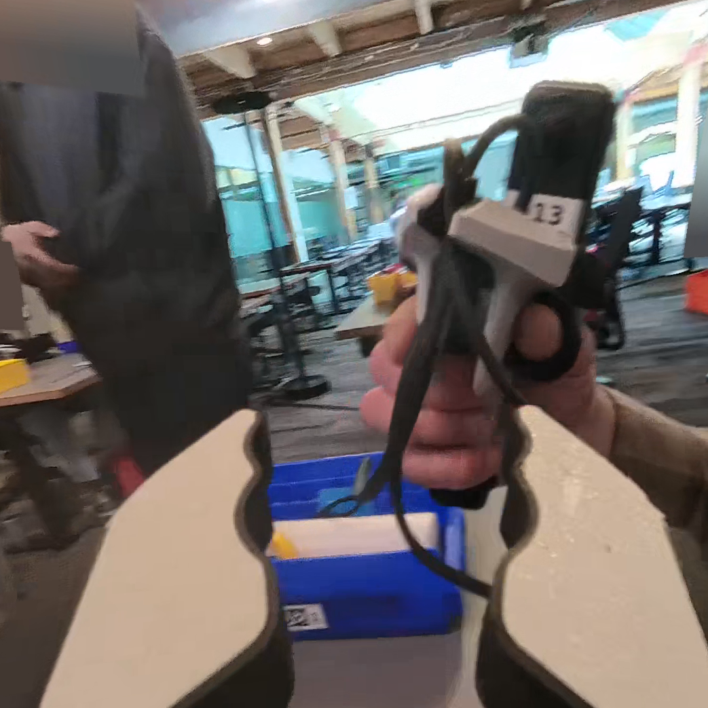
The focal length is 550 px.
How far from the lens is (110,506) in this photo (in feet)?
8.871

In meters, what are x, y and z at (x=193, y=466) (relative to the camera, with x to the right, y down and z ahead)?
(-0.030, 0.022, 0.104)

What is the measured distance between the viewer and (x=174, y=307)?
1.102 meters

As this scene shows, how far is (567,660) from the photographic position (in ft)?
0.200

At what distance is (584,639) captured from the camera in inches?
2.50

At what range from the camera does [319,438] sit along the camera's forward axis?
3189mm

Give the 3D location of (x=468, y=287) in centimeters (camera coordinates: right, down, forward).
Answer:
(3.7, -2.0, 18.2)

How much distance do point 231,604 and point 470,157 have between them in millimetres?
145

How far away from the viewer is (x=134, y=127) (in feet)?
3.700

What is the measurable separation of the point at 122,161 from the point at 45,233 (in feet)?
0.644

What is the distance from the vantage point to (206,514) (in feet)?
0.296

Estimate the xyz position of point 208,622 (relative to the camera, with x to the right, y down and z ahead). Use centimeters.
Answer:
(-2.0, 3.6, 6.9)

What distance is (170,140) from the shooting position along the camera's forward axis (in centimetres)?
115.3

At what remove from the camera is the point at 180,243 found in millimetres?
1142
